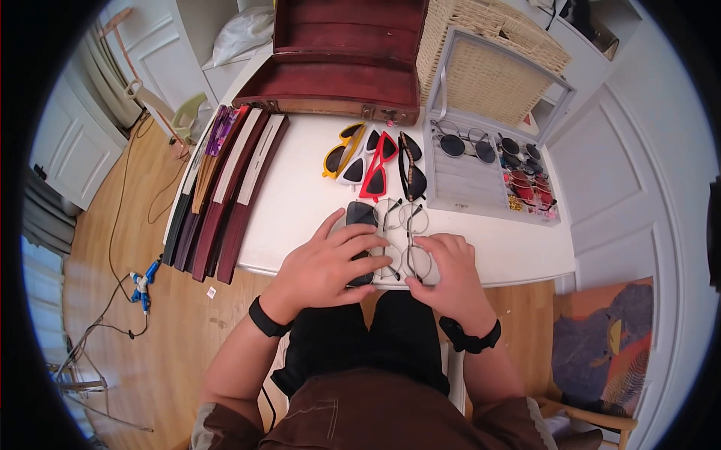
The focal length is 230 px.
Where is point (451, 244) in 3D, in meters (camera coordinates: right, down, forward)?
(0.113, 0.016, 0.325)

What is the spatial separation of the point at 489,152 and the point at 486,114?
0.472 feet

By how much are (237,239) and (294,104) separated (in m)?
0.266

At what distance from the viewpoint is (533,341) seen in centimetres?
104.8

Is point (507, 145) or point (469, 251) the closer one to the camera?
point (469, 251)

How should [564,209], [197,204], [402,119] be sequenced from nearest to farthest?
1. [197,204]
2. [402,119]
3. [564,209]

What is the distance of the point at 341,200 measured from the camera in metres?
0.369

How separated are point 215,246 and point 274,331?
0.171 m

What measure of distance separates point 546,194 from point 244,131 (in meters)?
0.623

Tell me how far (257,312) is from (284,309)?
41mm

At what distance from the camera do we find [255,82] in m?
0.433

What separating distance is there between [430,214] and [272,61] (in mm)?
546

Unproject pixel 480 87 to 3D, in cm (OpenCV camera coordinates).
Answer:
(23.0, -32.1, 38.8)

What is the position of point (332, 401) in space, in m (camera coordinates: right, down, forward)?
(-0.064, 0.254, 0.279)

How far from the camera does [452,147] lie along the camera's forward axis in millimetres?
415

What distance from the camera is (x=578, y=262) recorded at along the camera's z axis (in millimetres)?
1008

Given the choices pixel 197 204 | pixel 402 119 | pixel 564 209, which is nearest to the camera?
pixel 197 204

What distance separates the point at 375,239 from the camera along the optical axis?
1.031 feet

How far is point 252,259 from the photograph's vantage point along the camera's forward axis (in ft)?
1.070

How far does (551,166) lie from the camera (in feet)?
1.528

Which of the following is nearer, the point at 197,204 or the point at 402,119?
the point at 197,204

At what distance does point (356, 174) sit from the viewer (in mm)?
388
